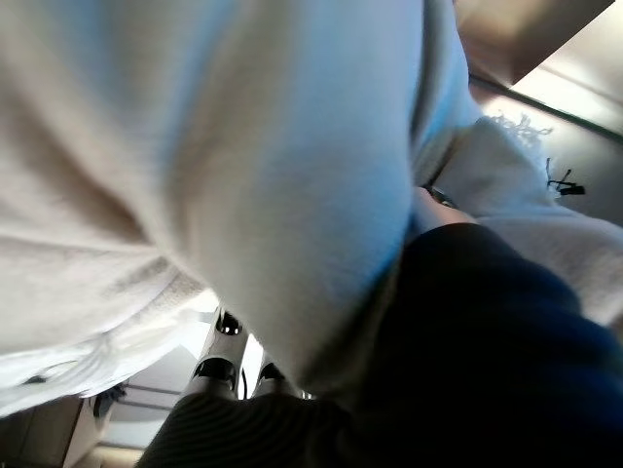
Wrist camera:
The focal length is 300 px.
From the camera, how far is the surface at x=80, y=404 (millimetres)? Roughly is fine.
1116
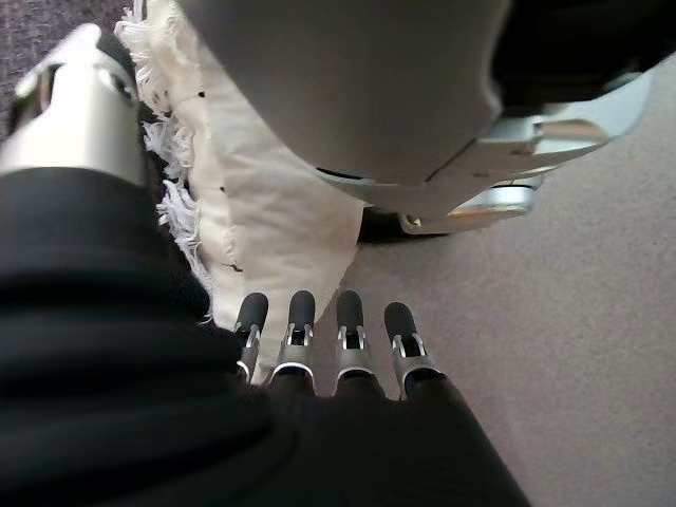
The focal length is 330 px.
From the camera, how far is the surface at x=570, y=171 (millimetres)? Roughly is fine.
554
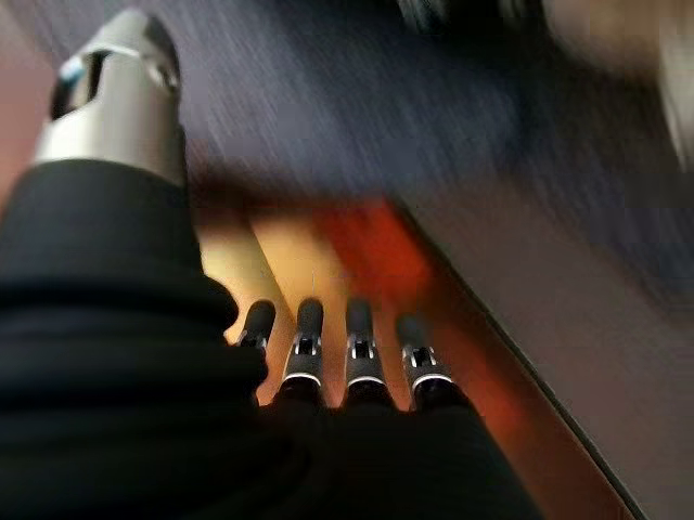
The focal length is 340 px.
From the camera, how far is the surface at x=437, y=322 (millimetres)? Roughly is fine.
763
